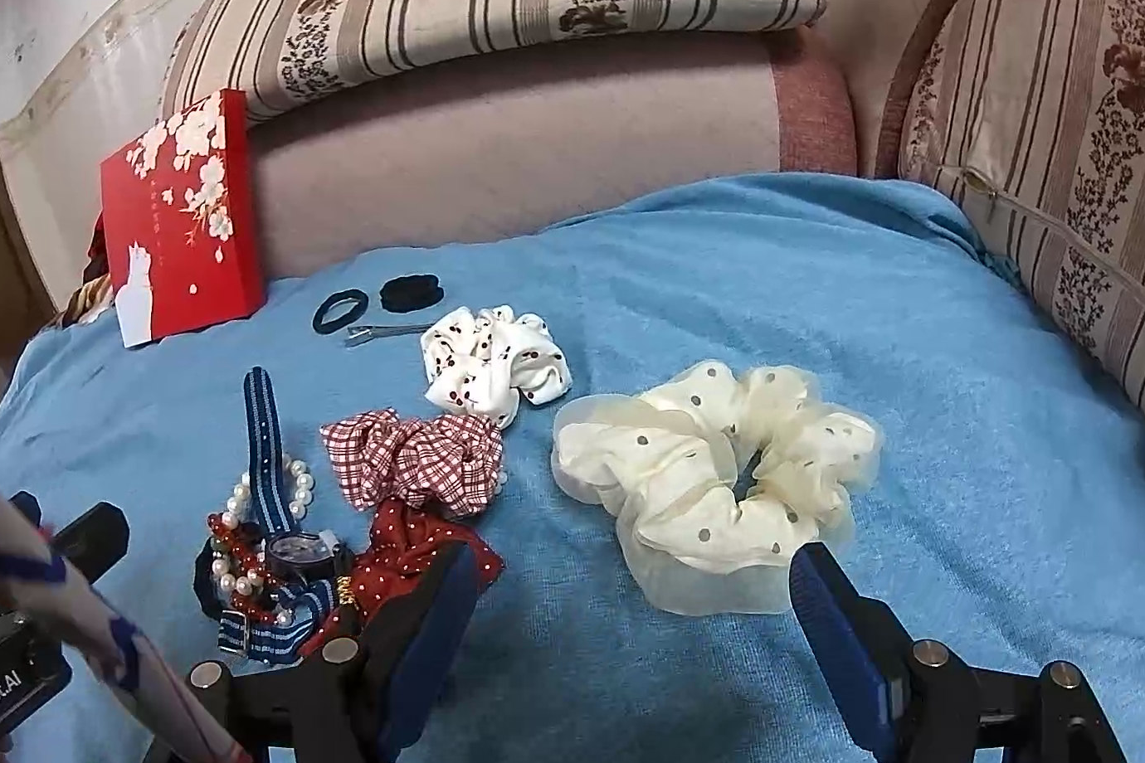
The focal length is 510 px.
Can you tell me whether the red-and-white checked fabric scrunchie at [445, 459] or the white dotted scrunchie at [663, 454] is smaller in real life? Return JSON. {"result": "red-and-white checked fabric scrunchie"}
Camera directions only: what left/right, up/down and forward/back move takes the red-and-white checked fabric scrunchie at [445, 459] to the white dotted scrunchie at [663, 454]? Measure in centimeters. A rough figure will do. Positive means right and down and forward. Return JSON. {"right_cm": 8, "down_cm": 0, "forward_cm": -1}
